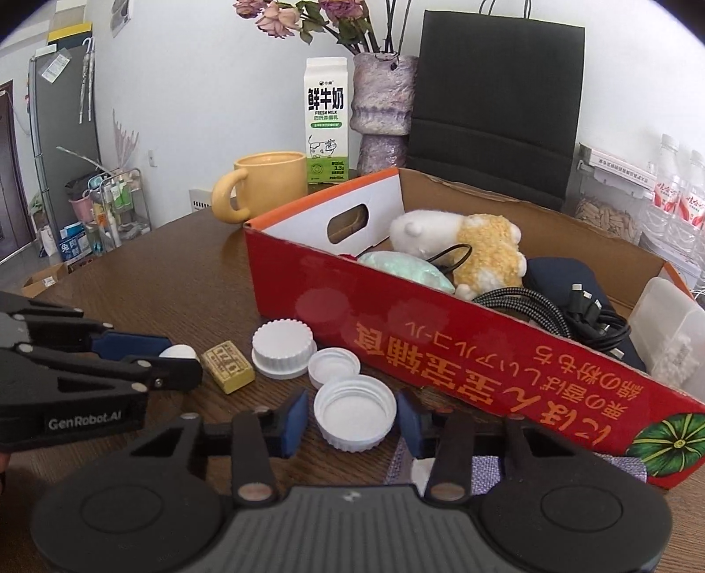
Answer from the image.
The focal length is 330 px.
[INFO] the large upturned white cap seen at column 356, row 412 compared to the big ribbed white lid, nearer: the large upturned white cap
[INFO] the red cardboard box seen at column 440, row 334 distance from lens: 15.3 cm
[INFO] breadth of the big ribbed white lid: 4.0 cm
[INFO] larger camera distance the purple cloth or the smaller upturned cap seen at column 333, row 366: the smaller upturned cap
[INFO] the small yellow eraser box seen at column 228, row 366 camera range: 18.1 cm
